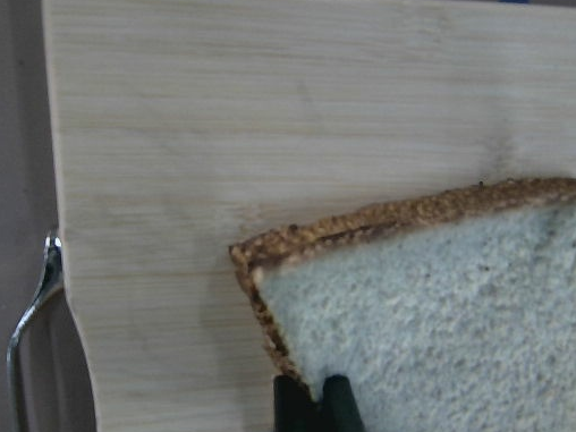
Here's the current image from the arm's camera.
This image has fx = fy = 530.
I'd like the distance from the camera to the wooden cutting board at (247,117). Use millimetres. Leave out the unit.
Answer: 138
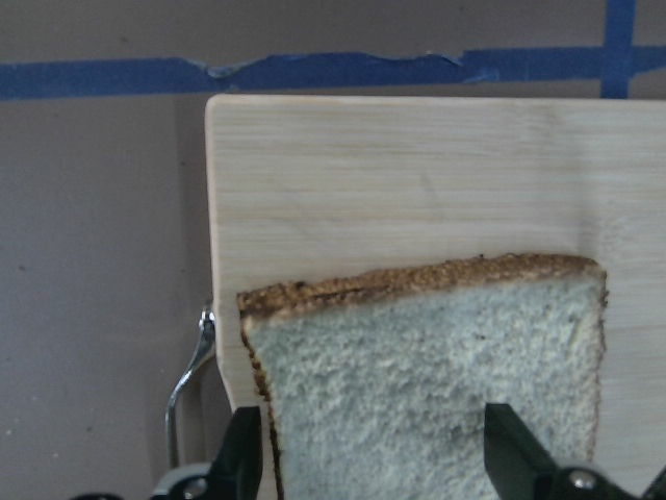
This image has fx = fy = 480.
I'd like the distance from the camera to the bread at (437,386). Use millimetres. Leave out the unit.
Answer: 143
